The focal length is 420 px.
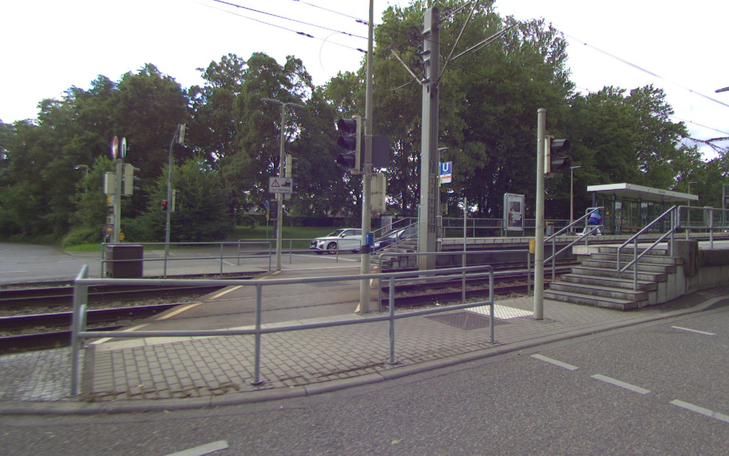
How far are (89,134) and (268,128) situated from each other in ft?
59.0

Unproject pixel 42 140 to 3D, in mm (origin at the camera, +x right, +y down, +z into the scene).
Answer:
(-28919, -7542, 37941)

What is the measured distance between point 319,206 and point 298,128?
29751mm

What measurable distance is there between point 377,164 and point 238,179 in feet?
84.8

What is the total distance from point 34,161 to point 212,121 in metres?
16.3

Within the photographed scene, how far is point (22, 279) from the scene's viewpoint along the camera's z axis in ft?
33.7

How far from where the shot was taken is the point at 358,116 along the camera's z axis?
22.3ft

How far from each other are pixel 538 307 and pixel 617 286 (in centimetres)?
209

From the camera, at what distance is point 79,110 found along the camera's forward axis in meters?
39.9

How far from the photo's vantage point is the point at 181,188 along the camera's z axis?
92.2ft

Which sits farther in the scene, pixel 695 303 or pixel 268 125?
pixel 268 125

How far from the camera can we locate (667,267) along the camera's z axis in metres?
8.30

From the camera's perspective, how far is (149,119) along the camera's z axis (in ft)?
128

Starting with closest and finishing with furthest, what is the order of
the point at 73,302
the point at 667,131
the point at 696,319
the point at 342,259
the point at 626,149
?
the point at 696,319
the point at 73,302
the point at 342,259
the point at 626,149
the point at 667,131

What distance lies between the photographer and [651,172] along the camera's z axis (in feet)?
166

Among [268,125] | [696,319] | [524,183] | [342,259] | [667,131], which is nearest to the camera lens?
[696,319]

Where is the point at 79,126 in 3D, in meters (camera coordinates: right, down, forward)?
(-26.20, -8.93, 38.75)

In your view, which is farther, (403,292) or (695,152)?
(695,152)

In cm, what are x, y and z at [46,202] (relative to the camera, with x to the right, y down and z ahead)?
(-3535, -272, 4701)

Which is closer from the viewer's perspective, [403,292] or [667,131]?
[403,292]

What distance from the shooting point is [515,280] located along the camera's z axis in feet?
39.5

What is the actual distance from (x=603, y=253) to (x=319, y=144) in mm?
25175

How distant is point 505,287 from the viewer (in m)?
10.2
